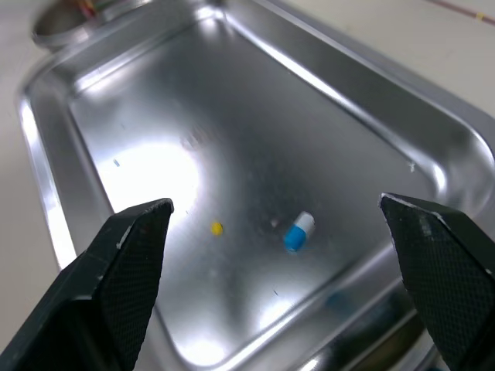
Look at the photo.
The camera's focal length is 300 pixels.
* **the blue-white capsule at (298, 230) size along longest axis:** 0.9in
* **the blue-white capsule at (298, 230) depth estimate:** 5.9in
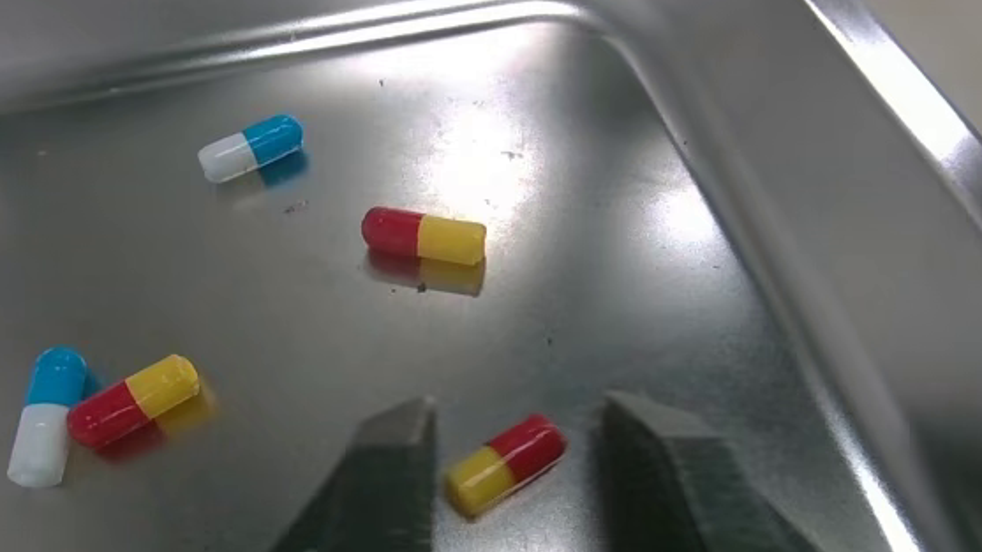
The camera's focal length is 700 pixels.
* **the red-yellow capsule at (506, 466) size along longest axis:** 0.7in
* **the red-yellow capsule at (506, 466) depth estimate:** 3.8in
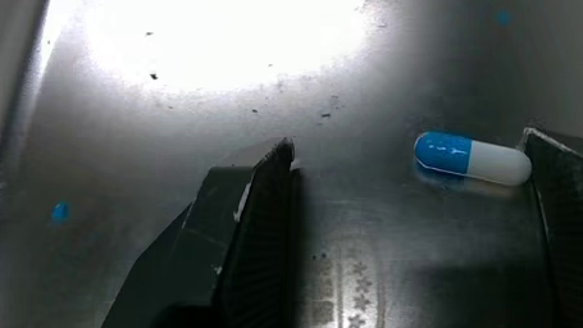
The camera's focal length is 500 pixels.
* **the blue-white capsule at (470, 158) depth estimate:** 3.9in
